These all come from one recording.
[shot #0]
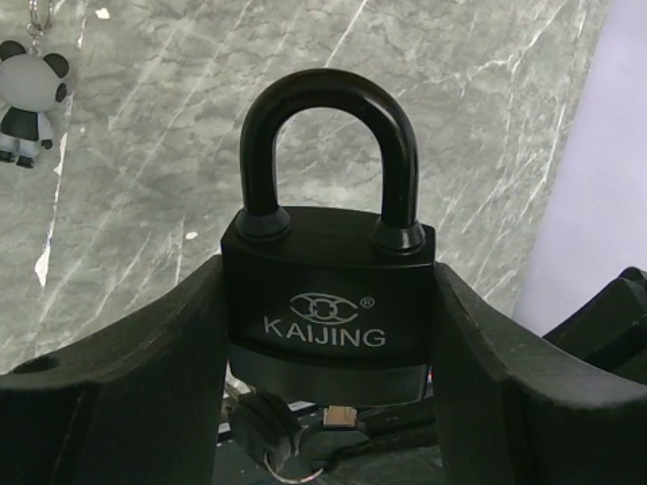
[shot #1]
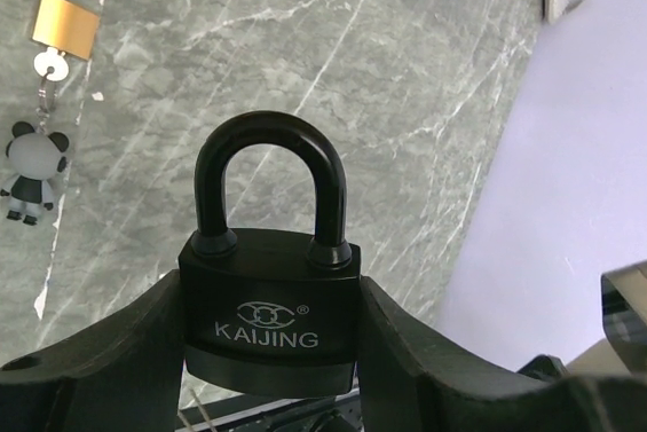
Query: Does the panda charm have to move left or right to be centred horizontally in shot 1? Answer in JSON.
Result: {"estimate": "right"}
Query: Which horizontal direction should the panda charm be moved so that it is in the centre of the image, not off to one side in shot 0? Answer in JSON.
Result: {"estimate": "right"}
